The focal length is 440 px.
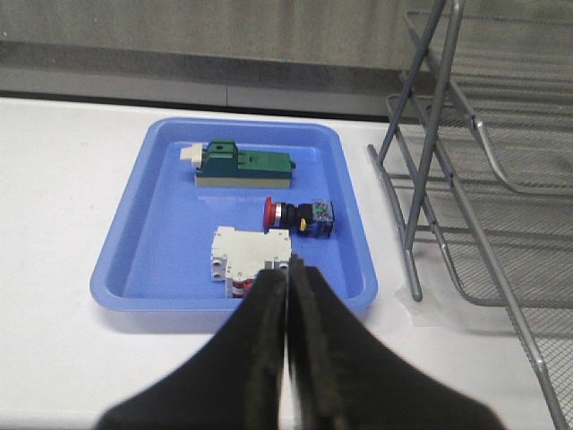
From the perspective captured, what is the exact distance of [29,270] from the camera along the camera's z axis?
42.9 centimetres

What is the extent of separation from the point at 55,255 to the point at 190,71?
323 millimetres

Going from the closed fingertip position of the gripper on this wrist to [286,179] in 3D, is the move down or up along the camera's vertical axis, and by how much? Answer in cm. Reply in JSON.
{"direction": "up", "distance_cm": 5.4}

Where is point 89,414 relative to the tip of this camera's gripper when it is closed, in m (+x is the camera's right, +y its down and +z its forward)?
(-0.148, 0.129, 0.217)

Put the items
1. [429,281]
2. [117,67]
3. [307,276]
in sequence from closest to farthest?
[307,276] < [429,281] < [117,67]

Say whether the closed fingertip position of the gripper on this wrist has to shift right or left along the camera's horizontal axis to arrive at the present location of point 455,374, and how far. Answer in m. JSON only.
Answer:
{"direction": "right", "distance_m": 0.145}

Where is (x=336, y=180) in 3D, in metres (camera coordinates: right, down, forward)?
(0.059, -0.020, 0.539)

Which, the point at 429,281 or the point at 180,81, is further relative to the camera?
the point at 180,81

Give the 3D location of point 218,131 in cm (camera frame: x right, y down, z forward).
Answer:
(-9.5, -9.0, 60.6)

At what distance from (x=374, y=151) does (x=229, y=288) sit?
315mm

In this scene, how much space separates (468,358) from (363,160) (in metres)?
0.30

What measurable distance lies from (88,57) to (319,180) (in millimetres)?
370

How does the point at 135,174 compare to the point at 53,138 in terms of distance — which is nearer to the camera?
the point at 135,174

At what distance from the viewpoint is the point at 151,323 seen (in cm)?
39.2

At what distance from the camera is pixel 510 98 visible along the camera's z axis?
1.614ft

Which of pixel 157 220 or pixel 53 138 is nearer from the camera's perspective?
pixel 157 220

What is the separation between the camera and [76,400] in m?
0.34

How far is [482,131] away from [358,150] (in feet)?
0.99

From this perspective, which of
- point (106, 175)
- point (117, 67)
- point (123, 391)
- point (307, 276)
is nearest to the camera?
point (307, 276)

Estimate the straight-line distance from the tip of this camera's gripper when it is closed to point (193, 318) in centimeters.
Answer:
29.3

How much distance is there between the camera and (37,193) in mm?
514

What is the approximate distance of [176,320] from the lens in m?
0.39

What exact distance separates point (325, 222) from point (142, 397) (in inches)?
16.68

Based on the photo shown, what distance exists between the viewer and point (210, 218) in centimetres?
50.1

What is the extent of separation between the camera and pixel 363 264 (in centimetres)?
42.8

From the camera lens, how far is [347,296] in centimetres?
43.3

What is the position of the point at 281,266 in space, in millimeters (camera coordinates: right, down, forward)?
(-6, 66, 417)
